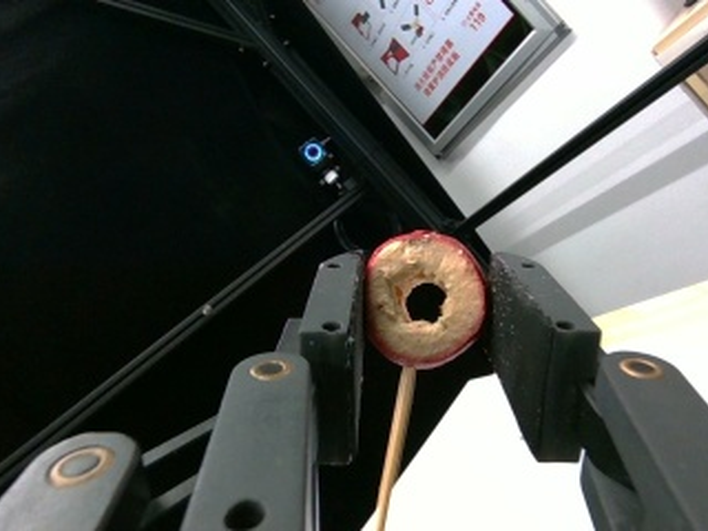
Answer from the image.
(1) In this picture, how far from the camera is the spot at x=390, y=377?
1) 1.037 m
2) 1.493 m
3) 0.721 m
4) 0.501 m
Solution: 2) 1.493 m
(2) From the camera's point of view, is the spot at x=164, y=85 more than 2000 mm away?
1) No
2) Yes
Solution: 1) No
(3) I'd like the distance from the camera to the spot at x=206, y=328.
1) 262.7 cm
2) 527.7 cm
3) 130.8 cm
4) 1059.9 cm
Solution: 3) 130.8 cm
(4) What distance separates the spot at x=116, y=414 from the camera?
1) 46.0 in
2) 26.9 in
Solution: 1) 46.0 in
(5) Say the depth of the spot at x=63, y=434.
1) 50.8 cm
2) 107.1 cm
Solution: 2) 107.1 cm
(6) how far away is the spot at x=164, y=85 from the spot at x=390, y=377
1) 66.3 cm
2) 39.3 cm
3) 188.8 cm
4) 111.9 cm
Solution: 4) 111.9 cm
